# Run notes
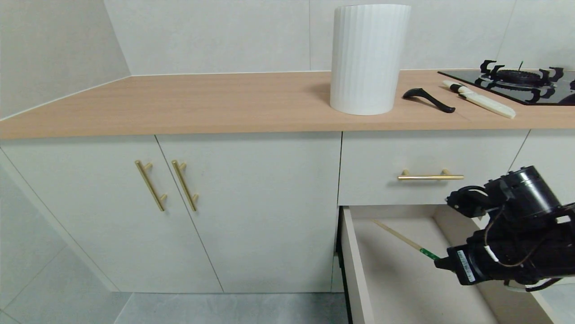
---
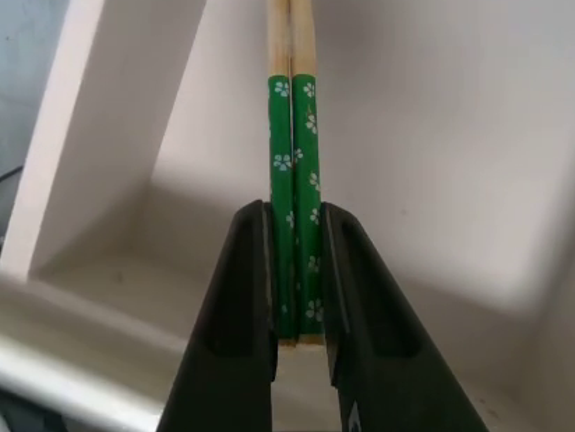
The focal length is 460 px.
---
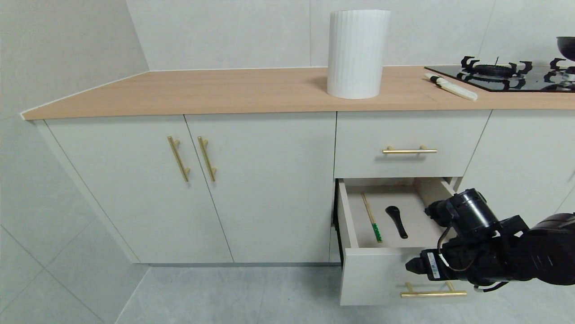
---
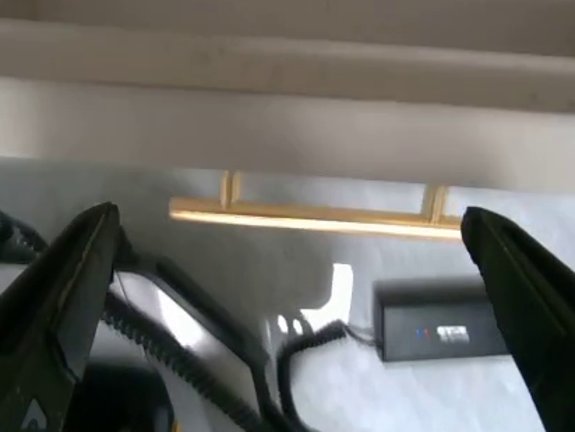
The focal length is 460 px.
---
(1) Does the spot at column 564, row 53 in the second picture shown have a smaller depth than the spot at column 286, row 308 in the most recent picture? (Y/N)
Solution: Y
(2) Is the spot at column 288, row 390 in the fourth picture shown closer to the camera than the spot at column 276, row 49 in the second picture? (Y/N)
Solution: N
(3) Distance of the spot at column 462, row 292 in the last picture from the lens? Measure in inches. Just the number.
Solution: 29.5
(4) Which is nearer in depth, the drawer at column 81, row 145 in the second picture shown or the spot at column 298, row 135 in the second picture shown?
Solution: spot at column 298, row 135 in the second picture shown
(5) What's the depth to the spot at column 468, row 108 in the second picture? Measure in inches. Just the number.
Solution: 14.3
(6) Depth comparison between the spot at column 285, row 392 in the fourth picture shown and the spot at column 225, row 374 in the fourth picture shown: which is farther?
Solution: spot at column 285, row 392 in the fourth picture shown
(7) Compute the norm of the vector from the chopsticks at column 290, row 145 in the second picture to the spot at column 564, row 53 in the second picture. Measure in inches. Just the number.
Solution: 12.8
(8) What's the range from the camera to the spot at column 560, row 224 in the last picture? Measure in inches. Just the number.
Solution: 27.9
